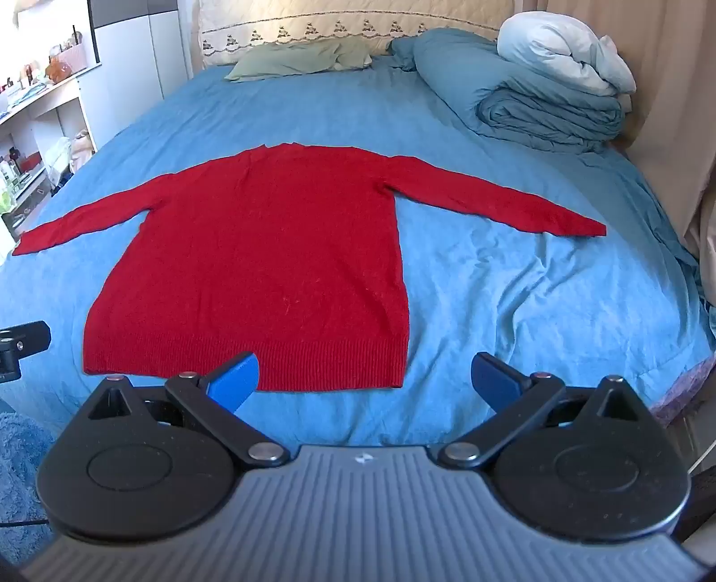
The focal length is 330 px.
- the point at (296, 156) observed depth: 69 cm
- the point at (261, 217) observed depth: 53 cm
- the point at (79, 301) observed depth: 40 cm
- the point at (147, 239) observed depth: 50 cm
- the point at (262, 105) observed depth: 102 cm
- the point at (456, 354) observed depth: 35 cm
